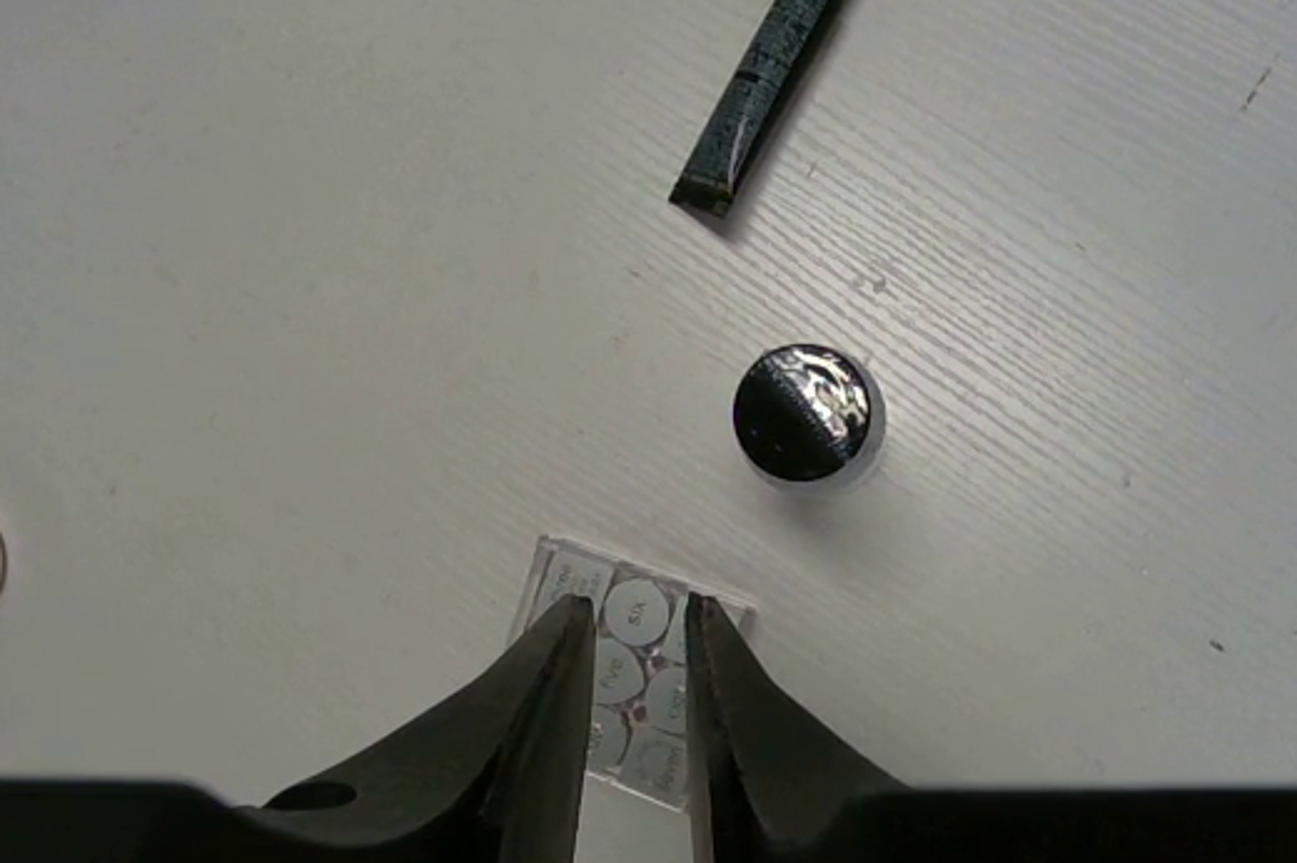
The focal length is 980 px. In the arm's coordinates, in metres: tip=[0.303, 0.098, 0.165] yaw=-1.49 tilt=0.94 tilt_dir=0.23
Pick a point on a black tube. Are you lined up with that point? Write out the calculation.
Black tube: pixel (791, 33)
Spot straight below the gripper: (758, 583)
Offset right in the image ≈ 0.012 m
Offset up in the image ≈ 0.159 m
Image right, in the arm's axes = (cos(yaw), sin(yaw)) = (cos(-1.49), sin(-1.49)) = (0.081, -0.997)
Image up, in the arm's axes = (-sin(yaw), cos(yaw)) = (0.997, 0.081)
Move = offset right × image right + offset up × image up = 0.012 × (0.081, -0.997) + 0.159 × (0.997, 0.081) = (0.159, 0.001) m
New position = tip + move = (0.303, 0.098) + (0.159, 0.001) = (0.462, 0.099) m
Distance to move = √(0.159² + 0.001²) = 0.159 m
Lined up (within 0.02 m)? 0.159 ≥ 0.02, so no
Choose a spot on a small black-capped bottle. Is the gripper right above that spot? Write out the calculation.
Small black-capped bottle: pixel (809, 407)
Spot straight below the gripper: (758, 583)
Offset right in the image ≈ 0.021 m
Offset up in the image ≈ 0.040 m
Image right, in the arm's axes = (cos(yaw), sin(yaw)) = (cos(-1.49), sin(-1.49)) = (0.081, -0.997)
Image up, in the arm's axes = (-sin(yaw), cos(yaw)) = (0.997, 0.081)
Move = offset right × image right + offset up × image up = 0.021 × (0.081, -0.997) + 0.040 × (0.997, 0.081) = (0.042, -0.018) m
New position = tip + move = (0.303, 0.098) + (0.042, -0.018) = (0.345, 0.080) m
Distance to move = √(0.042² + (-0.018)²) = 0.046 m
Lined up (within 0.02 m)? 0.046 ≥ 0.02, so no
